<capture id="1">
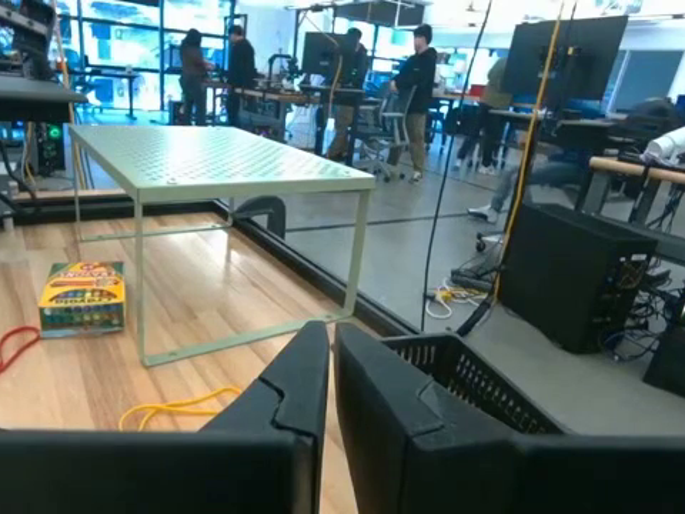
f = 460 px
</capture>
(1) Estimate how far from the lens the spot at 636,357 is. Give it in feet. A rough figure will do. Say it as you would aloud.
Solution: Seven feet.
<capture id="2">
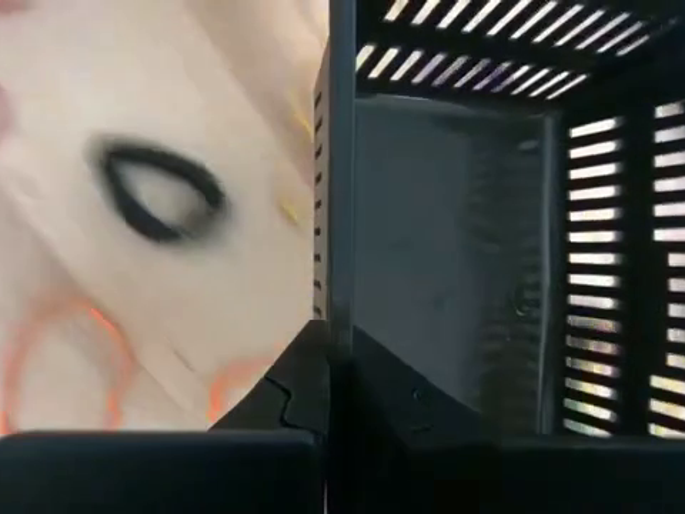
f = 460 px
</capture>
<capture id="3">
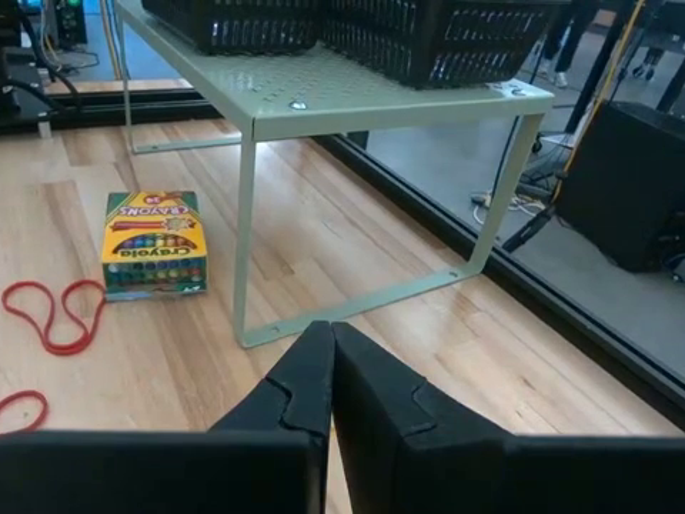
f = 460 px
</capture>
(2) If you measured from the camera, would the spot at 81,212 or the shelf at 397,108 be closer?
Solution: The shelf at 397,108.
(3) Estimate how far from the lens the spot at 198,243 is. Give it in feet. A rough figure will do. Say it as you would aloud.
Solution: One foot.
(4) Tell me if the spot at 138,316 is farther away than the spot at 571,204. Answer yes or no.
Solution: No.
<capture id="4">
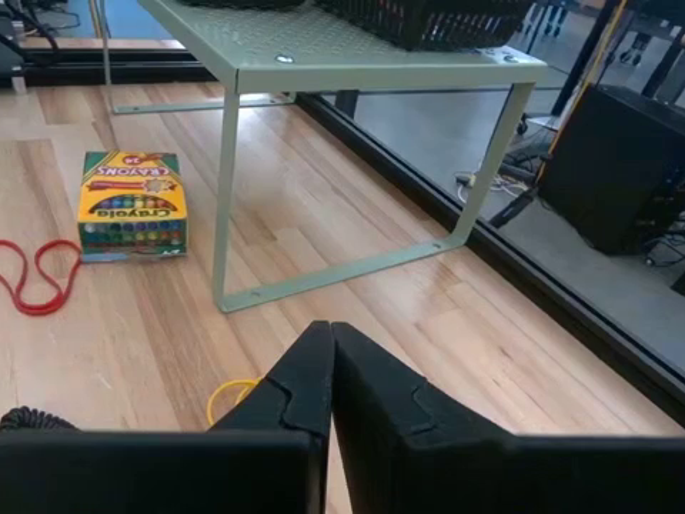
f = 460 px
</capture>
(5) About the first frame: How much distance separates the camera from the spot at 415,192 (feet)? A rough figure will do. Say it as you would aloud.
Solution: Sixteen feet.
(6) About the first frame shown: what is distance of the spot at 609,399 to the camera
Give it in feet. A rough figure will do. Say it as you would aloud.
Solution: Six feet.
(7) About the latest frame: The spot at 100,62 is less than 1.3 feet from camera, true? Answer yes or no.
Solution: No.
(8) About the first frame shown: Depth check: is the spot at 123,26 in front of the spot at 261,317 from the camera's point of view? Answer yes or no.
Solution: No.
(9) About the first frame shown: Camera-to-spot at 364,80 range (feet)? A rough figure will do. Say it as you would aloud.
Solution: Twelve feet.
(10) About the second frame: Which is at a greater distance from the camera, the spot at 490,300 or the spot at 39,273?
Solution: The spot at 490,300.
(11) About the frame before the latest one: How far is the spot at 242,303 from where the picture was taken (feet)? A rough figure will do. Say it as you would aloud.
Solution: One foot.
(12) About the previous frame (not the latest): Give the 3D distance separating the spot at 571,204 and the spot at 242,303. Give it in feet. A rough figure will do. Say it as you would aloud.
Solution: Eight feet.
